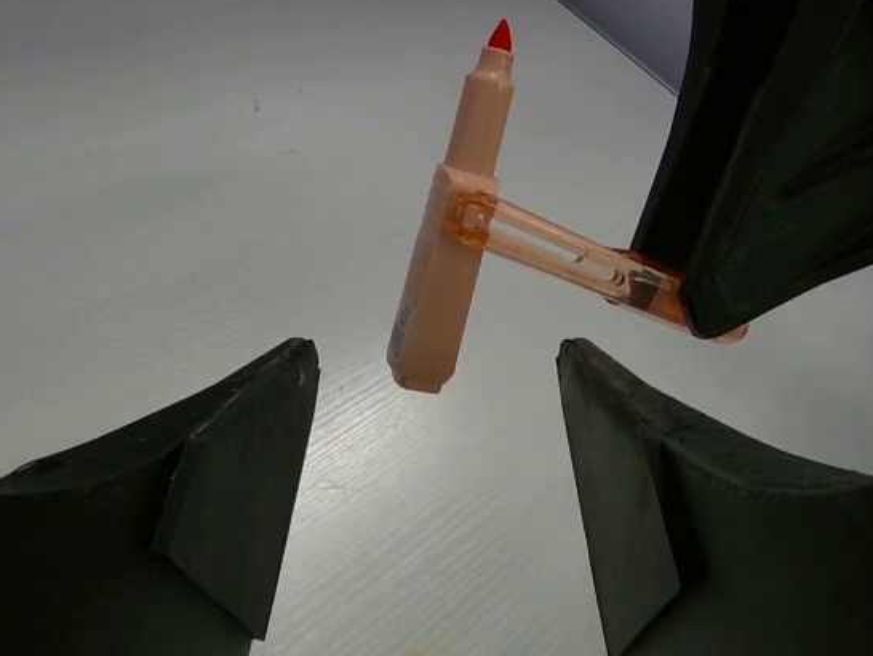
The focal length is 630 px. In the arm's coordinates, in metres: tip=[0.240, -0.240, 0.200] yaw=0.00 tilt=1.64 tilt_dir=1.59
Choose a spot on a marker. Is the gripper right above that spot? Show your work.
Marker: at (429, 327)
Going straight down, the gripper lands at: (435, 349)
Offset right in the image ≈ -0.006 m
Offset up in the image ≈ -0.006 m, ignoring height (the point only appears above the landing spot because of the viewpoint)
Image right, in the arm's axes = (cos(yaw), sin(yaw)) = (cos(0.00), sin(0.00)) = (1.000, 0.000)
Image up, in the arm's axes = (-sin(yaw), cos(yaw)) = (0.000, 1.000)
Move = offset right * image right + offset up * image up = -0.006 * (1.000, 0.000) + (-0.006) * (0.000, 1.000) = (-0.006, -0.006) m
New position = tip + move = (0.240, -0.240) + (-0.006, -0.006) = (0.234, -0.246) m
Distance to move = sqrt((-0.006)^2 + (-0.006)^2) = 0.008 m
Lined up (within 0.02 m)? 0.008 < 0.02, so yes
